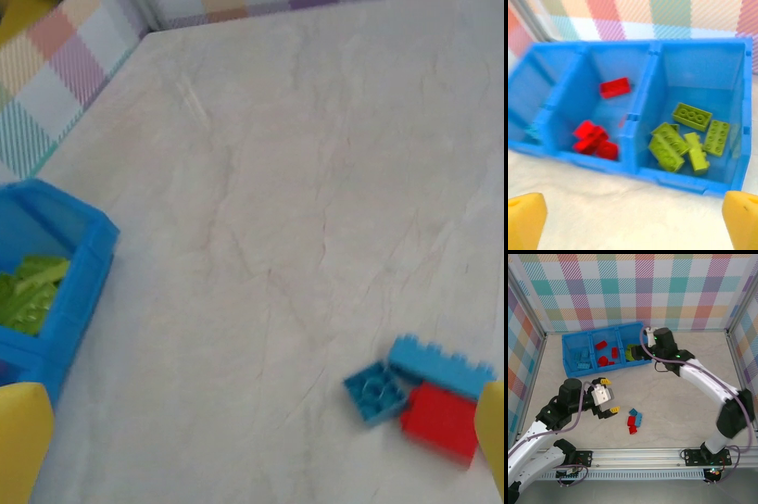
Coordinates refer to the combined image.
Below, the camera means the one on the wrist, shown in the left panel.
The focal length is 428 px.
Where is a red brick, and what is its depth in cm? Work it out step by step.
Location: (440, 423)
Edges: (431, 448), (456, 394)
Size in pixels = √((456 − 431)² + (448 − 394)²) = 60 px
Real size ≈ 3.5 cm
Distance = focal length × real size / size in pixels = 428 × 3.5 / 60 = 25.0 cm
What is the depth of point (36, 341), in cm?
34.8
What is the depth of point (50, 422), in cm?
9.5
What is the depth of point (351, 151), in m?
0.45
